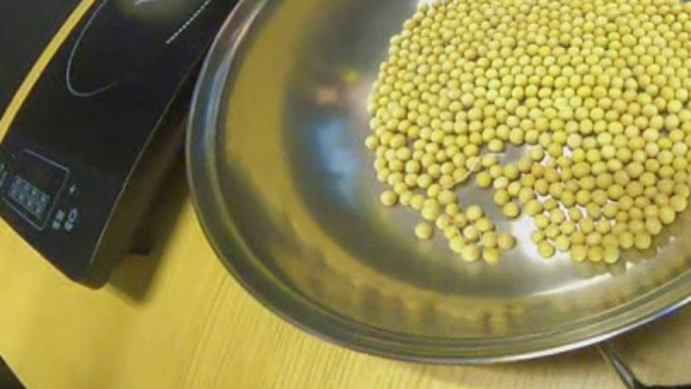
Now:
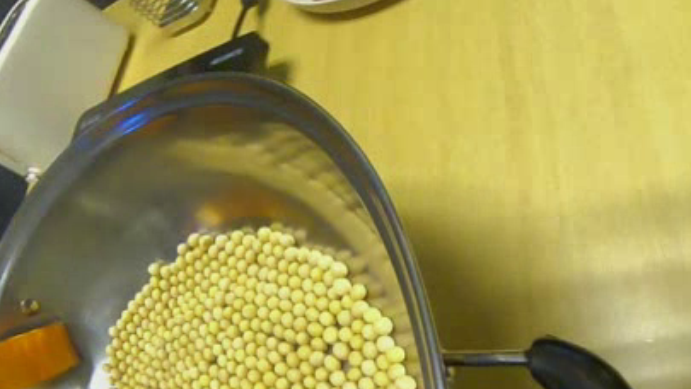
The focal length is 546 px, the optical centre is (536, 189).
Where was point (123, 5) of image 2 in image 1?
out of view
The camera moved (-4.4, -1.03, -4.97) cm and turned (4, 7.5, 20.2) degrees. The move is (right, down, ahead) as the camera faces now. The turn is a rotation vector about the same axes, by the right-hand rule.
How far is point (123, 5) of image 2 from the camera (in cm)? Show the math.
Same point in image 1: out of view, so can't triangulate
Estimated depth ≈ 60.8 cm
